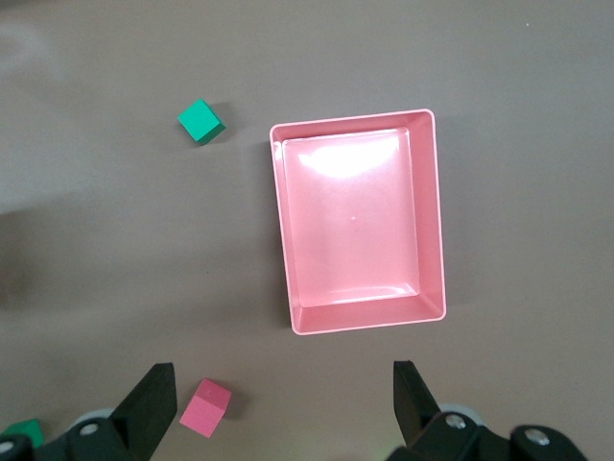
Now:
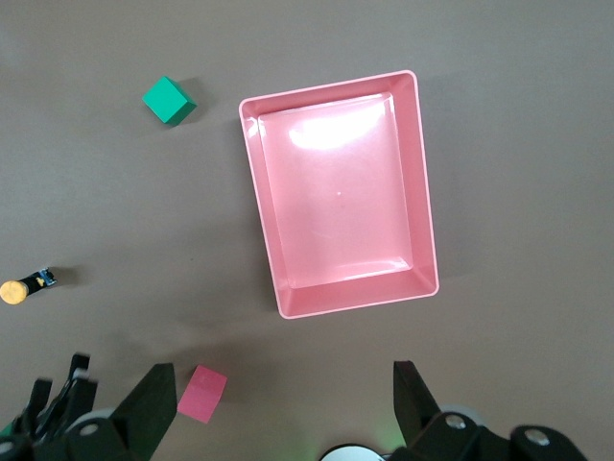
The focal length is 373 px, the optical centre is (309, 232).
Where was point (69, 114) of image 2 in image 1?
[104, 128]
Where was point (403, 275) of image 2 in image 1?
[411, 299]
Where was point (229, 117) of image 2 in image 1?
[256, 140]
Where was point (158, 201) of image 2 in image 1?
[181, 214]
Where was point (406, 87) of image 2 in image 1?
[423, 125]
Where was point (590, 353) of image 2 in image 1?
[586, 388]
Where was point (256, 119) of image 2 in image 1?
[281, 144]
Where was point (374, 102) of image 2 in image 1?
[390, 135]
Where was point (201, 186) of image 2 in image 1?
[223, 203]
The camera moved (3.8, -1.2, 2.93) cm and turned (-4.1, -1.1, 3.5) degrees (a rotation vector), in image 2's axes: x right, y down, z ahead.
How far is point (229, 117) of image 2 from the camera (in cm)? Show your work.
Match in image 1: (256, 140)
Lens distortion: small
With the camera's turn undone = (256, 140) rotated by (4.1, 1.1, -3.5) degrees = (256, 115)
Disparity in x = 256 - 229 = 27 px
Pixels from centre = 256 - 309 = -53 px
Depth = (focal length · move right - pixels from centre · move ahead) / disparity = (373 · 3.8 - (-53) · 2.93) / 27 = (1417.4 - (-155.29)) / 27 = 1572.69 / 27 = 58.2 cm
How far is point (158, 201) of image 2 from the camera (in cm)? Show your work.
Match in image 1: (181, 214)
Lens distortion: small
With the camera's turn undone = (181, 214) rotated by (4.1, 1.1, -3.5) degrees = (187, 195)
Disparity in x = 187 - 158 = 29 px
Pixels from centre = 187 - 309 = -122 px
Depth = (focal length · move right - pixels from centre · move ahead) / disparity = (373 · 3.8 - (-122) · 2.93) / 29 = (1417.4 - (-357.46)) / 29 = 1774.86 / 29 = 61.2 cm
